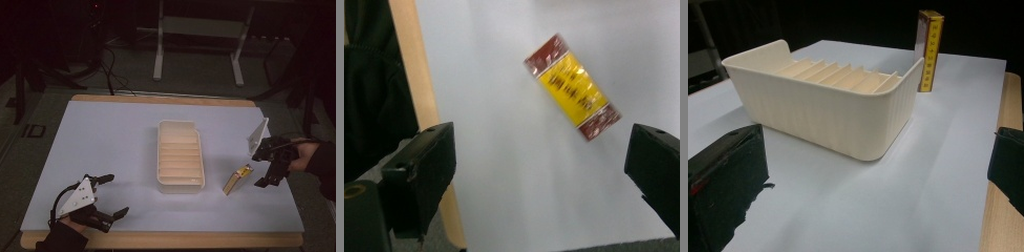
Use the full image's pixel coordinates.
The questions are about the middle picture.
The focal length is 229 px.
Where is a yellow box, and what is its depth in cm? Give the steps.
Location: (572, 87)
Opposite edges: (541, 48), (605, 129)
Apparent span = √((605 − 541)² + (129 − 48)²) = 103 px
Real span ≈ 5.7 cm
Depth = focal length × real span ÷ apparent span = 229 × 5.7 ÷ 103 = 12.7 cm
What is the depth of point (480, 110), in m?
0.256
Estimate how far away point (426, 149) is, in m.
0.073
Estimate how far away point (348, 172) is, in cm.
34.8
